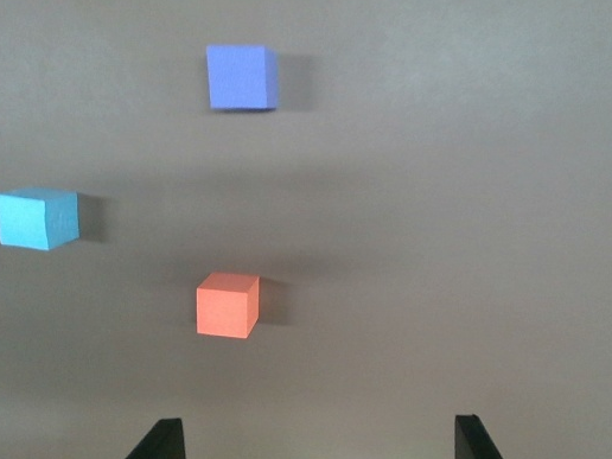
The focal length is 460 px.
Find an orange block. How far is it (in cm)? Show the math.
Position in the image: (227, 297)
Endpoints: (197, 303), (258, 306)
Size in the image = √((258 − 197)² + (306 − 303)²) = 61 px
True size ≈ 7.3 cm
Distance from the camera = focal length × true size ÷ size in the image = 460 × 7.3 ÷ 61 = 55.0 cm
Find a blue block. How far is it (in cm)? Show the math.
Position in the image: (243, 77)
Endpoints: (209, 77), (276, 77)
Size in the image = 276 − 209 = 67 px
True size ≈ 7.0 cm
Distance from the camera = focal length × true size ÷ size in the image = 460 × 7.0 ÷ 67 = 48.1 cm
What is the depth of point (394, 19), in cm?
49.8
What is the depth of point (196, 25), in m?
0.512
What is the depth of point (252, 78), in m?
0.464
